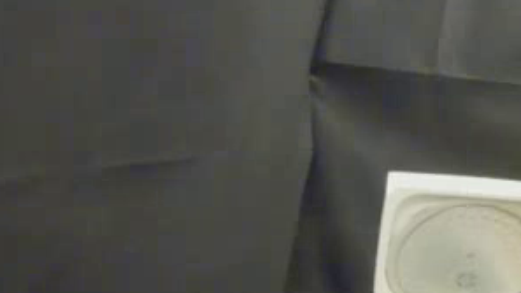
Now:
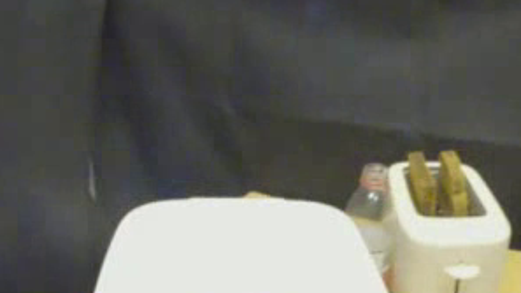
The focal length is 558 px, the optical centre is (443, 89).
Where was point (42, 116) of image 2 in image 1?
[250, 240]
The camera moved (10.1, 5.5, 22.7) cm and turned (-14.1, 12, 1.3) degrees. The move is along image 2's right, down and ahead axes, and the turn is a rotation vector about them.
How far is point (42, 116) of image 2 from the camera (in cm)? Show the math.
In image 1: (250, 240)
Lens distortion: too large to triangulate
Depth by eye ≈ 85.9 cm
